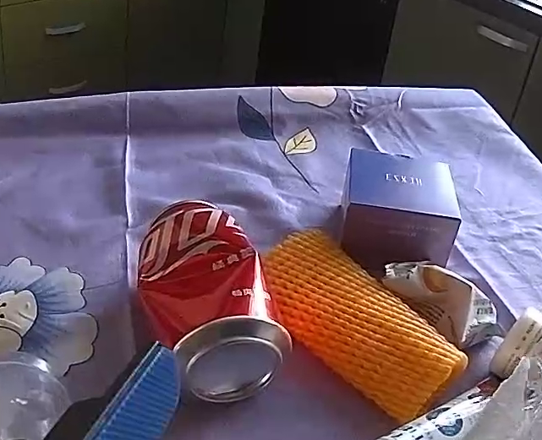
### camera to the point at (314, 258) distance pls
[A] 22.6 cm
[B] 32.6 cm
B

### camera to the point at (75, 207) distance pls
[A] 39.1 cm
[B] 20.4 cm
A

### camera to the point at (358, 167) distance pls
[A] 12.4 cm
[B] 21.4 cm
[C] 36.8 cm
C

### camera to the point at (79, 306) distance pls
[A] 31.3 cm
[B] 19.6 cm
A

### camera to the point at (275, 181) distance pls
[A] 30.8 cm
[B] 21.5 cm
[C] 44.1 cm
C

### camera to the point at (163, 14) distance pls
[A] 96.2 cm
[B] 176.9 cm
B

